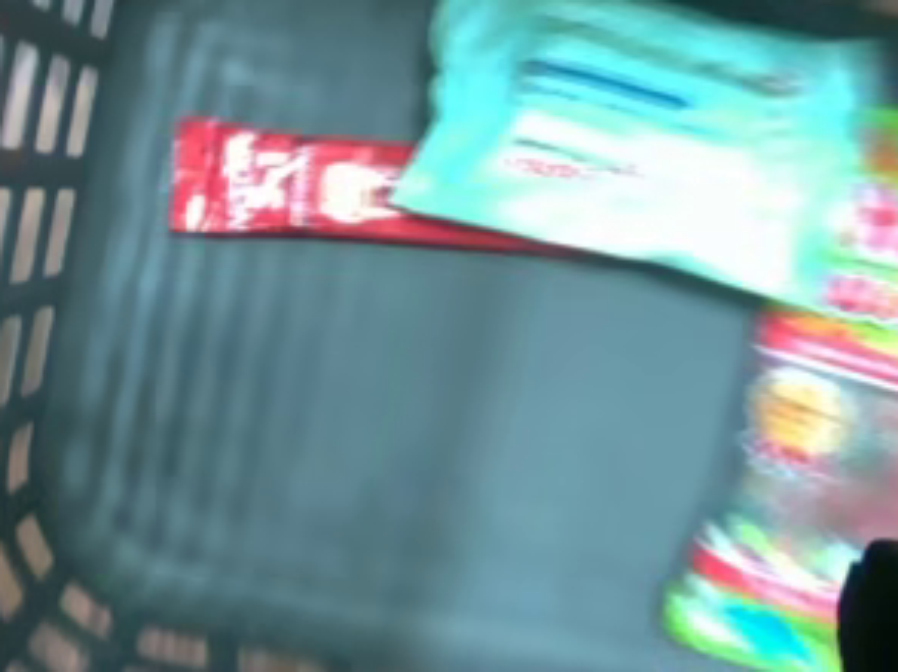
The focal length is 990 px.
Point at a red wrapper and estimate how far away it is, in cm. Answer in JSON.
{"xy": [267, 181], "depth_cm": 30.6}
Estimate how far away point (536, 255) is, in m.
0.314
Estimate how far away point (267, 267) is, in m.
0.314
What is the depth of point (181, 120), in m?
0.309
